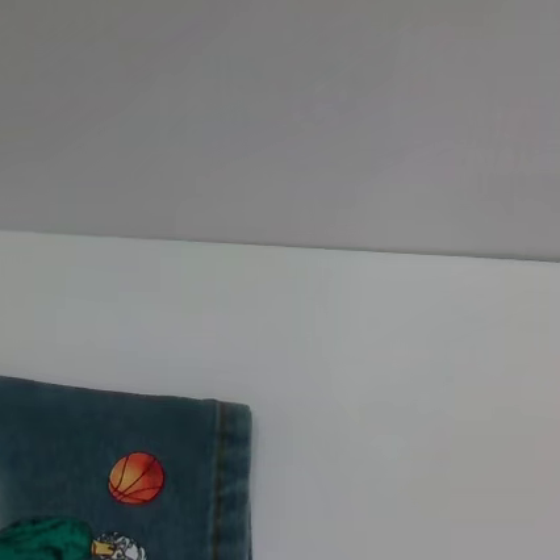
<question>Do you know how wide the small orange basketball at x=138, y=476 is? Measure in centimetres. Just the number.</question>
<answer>2.7</answer>
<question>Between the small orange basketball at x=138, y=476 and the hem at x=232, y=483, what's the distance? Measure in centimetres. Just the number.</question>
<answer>4.5</answer>
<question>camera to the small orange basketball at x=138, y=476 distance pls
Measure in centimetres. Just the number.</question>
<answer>38.2</answer>
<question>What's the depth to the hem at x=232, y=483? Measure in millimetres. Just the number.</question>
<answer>379</answer>
